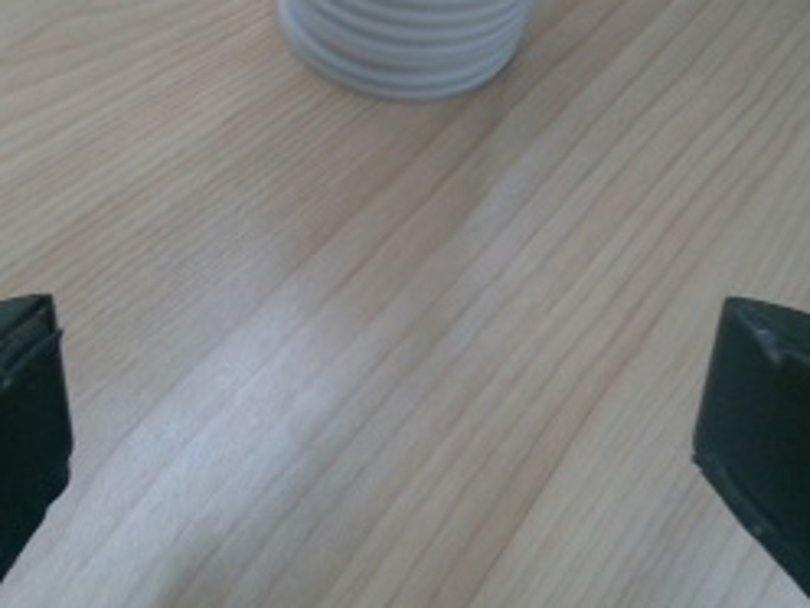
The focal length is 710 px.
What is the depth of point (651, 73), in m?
0.21
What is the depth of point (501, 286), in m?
0.17
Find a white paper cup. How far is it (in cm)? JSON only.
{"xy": [400, 14], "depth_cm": 17.2}
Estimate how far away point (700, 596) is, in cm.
14.4
